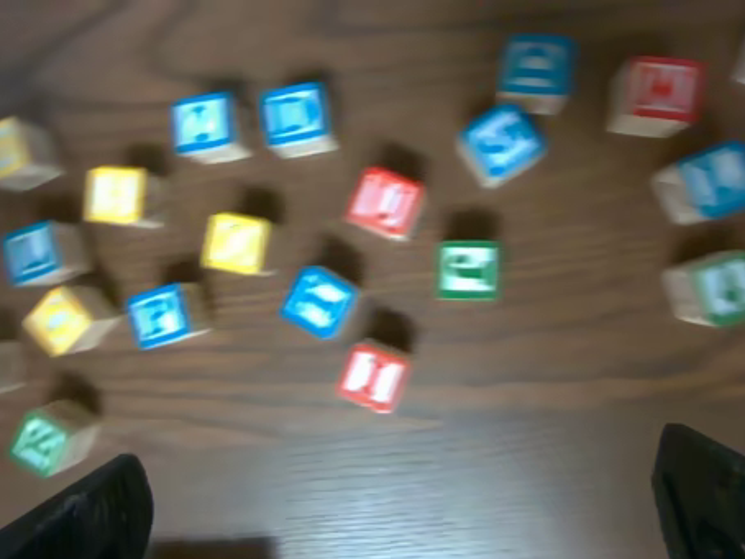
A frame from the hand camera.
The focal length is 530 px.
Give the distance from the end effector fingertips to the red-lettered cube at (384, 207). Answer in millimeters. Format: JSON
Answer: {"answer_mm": 199}
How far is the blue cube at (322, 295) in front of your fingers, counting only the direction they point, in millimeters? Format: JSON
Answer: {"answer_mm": 184}
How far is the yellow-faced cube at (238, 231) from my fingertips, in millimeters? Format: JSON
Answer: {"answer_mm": 221}
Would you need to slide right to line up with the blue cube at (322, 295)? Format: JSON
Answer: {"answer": false}
